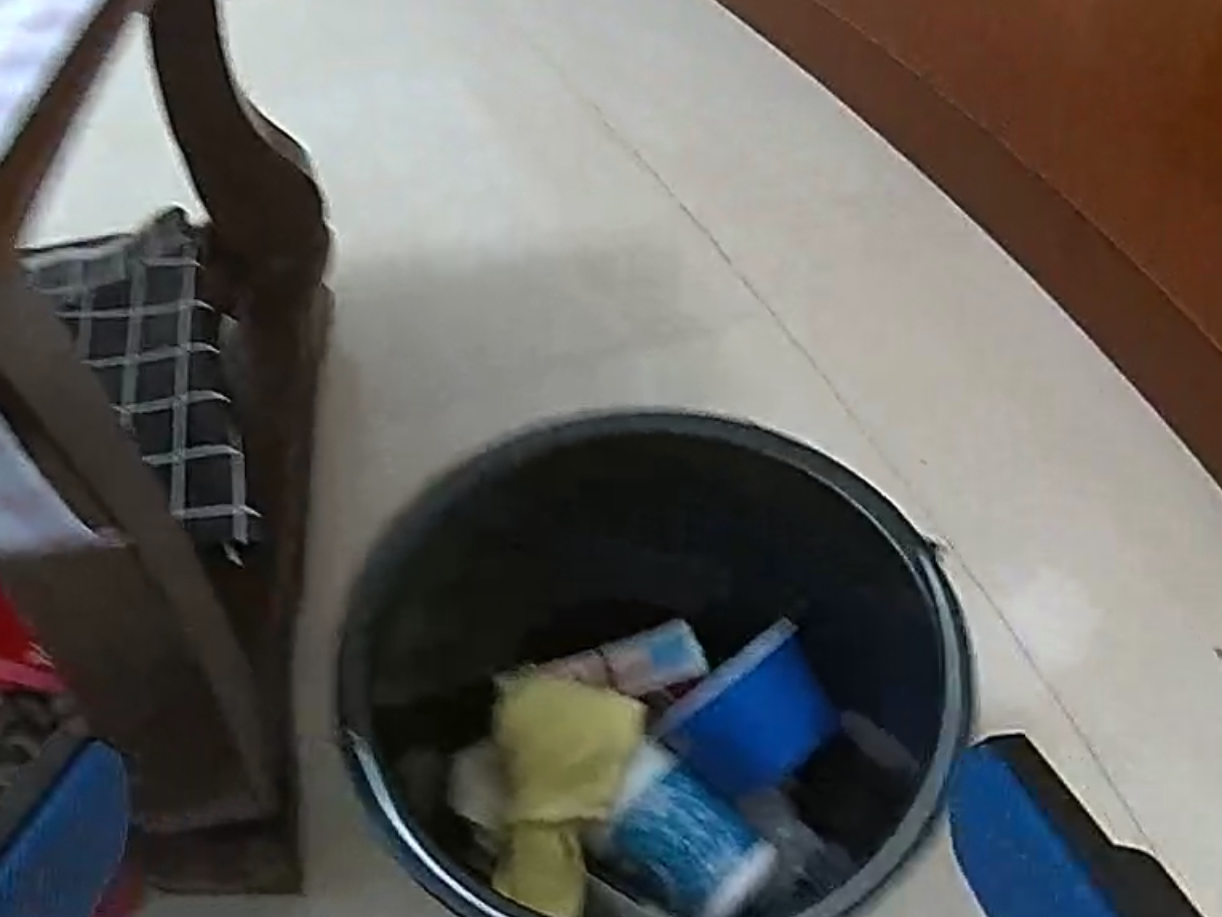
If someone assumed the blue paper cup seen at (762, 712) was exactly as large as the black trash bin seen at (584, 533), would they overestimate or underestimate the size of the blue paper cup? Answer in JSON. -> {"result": "overestimate"}
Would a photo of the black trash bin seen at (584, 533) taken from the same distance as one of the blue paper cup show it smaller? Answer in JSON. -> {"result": "no"}
